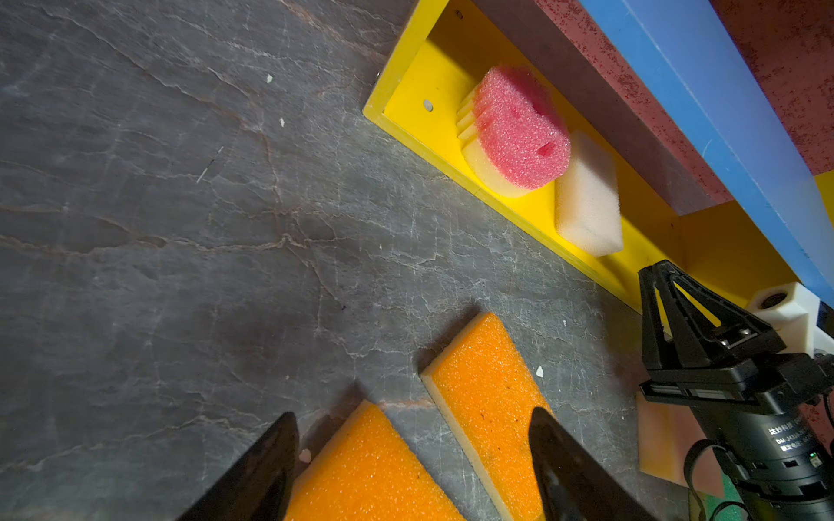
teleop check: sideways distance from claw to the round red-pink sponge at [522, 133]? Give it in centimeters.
8.9cm to the right
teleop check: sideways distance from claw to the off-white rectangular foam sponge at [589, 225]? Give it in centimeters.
16.5cm to the right
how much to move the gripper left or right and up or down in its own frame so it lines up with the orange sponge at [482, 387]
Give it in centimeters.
4.6cm to the right; 7.0cm down
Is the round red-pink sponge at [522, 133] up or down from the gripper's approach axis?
up
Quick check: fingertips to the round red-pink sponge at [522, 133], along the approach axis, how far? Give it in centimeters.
18.6cm
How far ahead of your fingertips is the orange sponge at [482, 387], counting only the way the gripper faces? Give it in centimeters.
7.5cm
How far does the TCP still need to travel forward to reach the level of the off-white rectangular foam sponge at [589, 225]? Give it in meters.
0.192m
